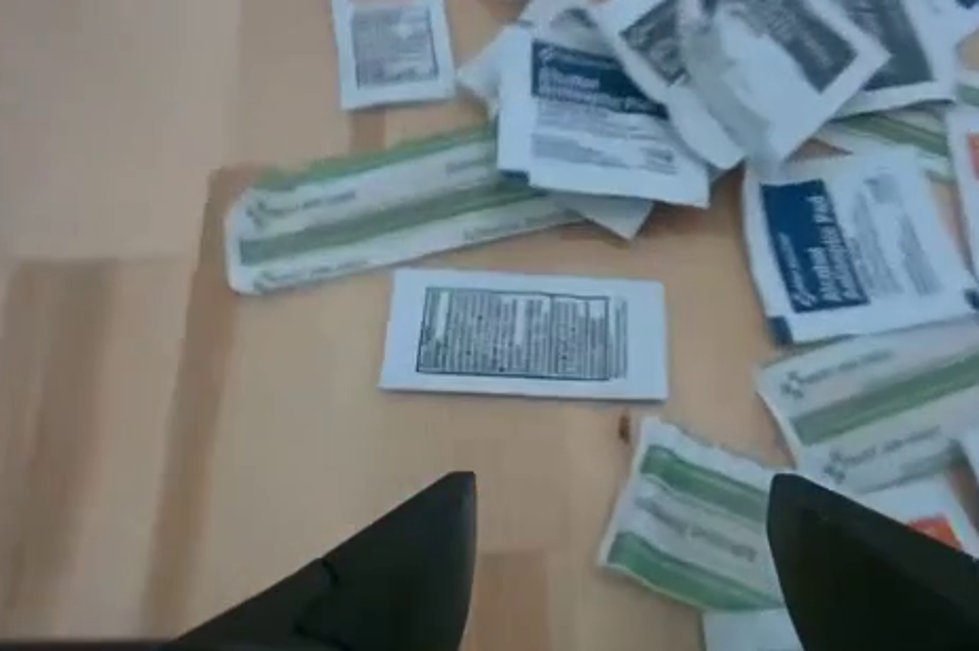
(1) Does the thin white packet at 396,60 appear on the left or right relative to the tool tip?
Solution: left
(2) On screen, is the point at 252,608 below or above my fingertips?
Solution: below
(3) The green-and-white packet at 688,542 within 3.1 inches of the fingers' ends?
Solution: yes
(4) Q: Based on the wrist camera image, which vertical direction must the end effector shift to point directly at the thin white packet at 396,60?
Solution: up
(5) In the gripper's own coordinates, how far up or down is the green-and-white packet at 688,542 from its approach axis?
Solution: 1.0 inches down
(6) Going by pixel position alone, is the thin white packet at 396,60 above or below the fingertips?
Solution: above
